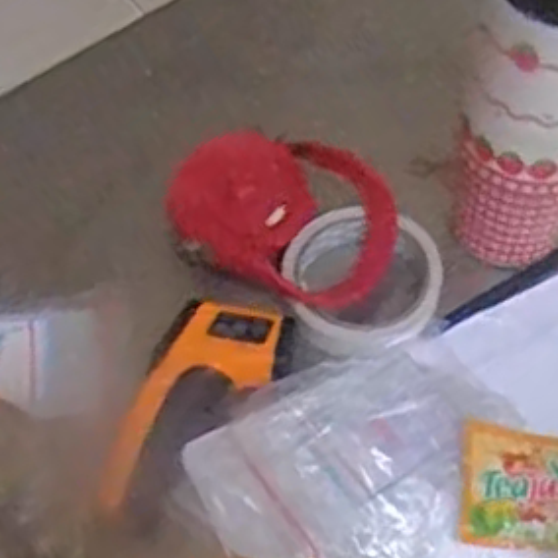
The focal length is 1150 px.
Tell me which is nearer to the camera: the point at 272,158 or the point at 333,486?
the point at 333,486

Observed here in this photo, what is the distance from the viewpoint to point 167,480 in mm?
643

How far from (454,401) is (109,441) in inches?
7.89

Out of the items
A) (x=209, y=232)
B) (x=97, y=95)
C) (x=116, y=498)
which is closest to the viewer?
(x=116, y=498)

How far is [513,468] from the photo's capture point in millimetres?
631

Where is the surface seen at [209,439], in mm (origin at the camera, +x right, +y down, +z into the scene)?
(-40, 91, 649)

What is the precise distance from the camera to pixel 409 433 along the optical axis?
2.129 ft

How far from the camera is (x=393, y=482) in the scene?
25.16 inches

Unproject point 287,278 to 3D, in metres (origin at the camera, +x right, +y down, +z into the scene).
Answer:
(0.005, 0.000, 0.709)

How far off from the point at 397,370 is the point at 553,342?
0.326 feet

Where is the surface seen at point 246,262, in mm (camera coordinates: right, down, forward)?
(-20, -10, 707)

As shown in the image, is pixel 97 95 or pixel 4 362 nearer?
pixel 4 362

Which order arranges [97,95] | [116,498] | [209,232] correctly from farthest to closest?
[97,95]
[209,232]
[116,498]

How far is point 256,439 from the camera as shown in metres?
0.65

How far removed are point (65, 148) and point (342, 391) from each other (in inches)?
11.88

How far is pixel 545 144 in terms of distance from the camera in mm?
600

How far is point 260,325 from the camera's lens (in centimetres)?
66.8

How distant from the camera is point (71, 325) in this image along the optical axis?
2.328 ft

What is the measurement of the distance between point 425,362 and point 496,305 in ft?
0.23

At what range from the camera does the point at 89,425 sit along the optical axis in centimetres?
66.5

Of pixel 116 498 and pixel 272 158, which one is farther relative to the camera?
pixel 272 158

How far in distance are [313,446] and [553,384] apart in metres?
0.15

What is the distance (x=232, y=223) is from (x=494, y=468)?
0.712 ft
